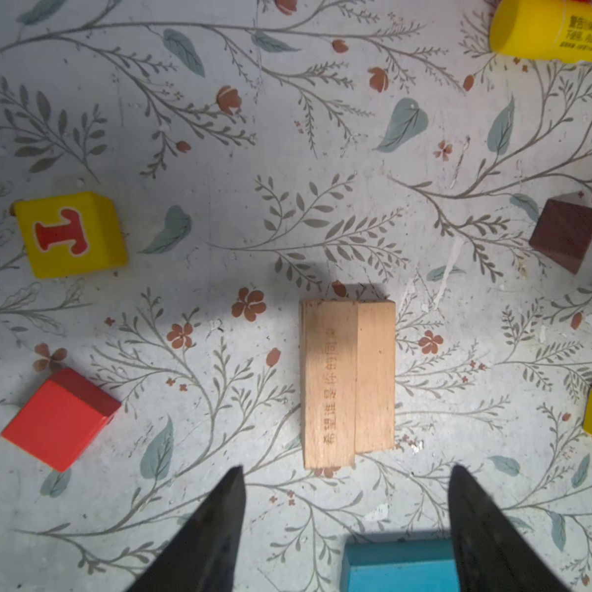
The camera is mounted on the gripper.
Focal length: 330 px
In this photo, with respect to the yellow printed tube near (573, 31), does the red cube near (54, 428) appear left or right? left
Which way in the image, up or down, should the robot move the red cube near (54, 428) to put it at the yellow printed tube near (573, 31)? up
